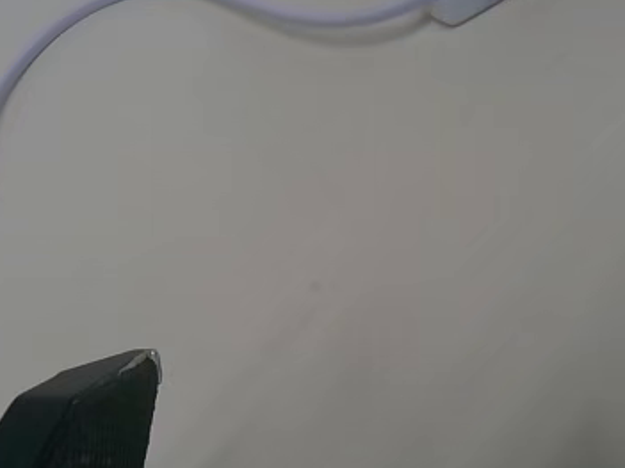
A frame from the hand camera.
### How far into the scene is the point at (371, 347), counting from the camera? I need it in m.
0.159

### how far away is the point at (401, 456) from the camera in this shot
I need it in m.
0.135

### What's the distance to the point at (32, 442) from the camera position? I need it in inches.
2.7

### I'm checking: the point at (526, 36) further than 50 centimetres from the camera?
nope

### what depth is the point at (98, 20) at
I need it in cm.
27.0

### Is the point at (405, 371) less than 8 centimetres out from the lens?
nope

